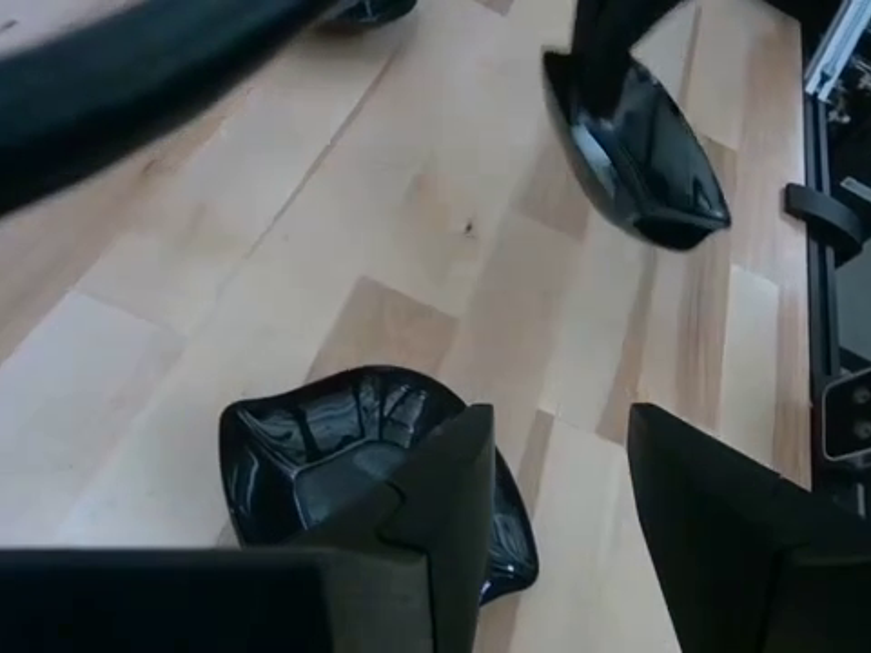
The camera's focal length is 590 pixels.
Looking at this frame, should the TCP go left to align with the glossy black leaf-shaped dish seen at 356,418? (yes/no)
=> Yes
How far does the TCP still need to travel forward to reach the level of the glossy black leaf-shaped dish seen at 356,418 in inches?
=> 3.3 in
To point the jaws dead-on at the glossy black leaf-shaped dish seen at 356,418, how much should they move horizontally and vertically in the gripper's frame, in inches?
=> Left: 2.5 in and down: 1.7 in
